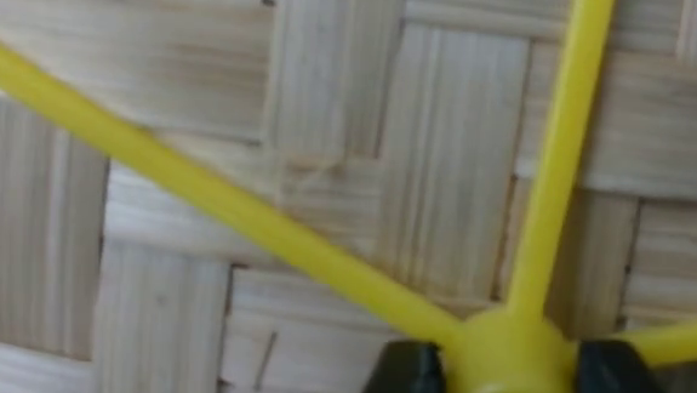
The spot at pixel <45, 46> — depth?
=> about 0.097 meters
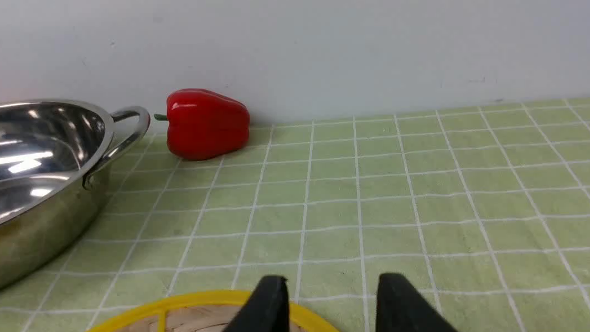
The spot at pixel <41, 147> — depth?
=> about 0.467 meters
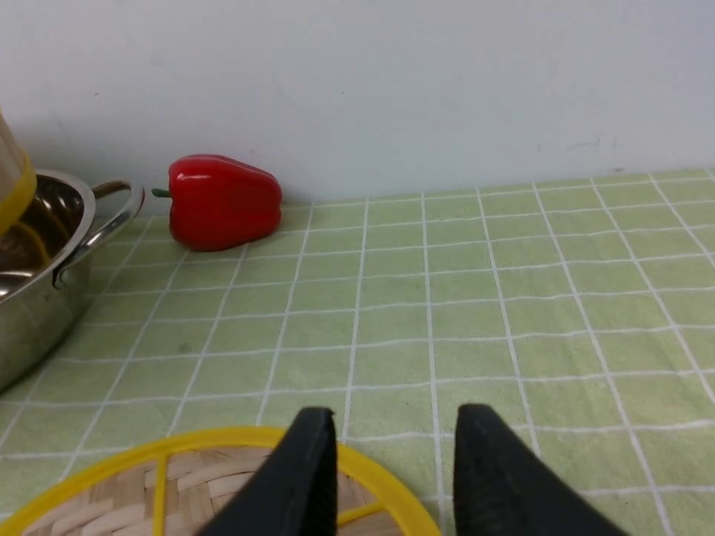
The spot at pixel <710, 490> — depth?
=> about 0.261 meters
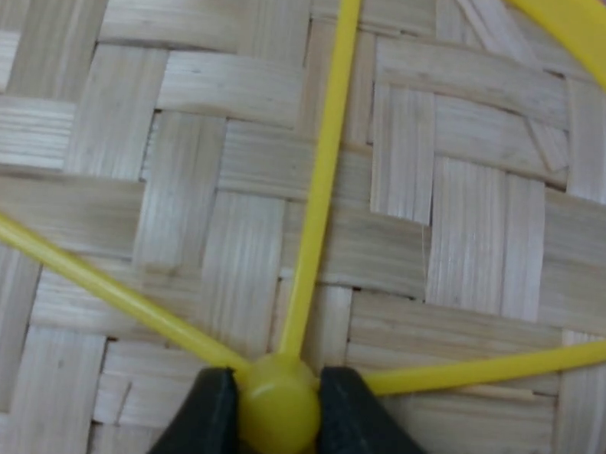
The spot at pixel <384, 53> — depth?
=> about 0.120 meters
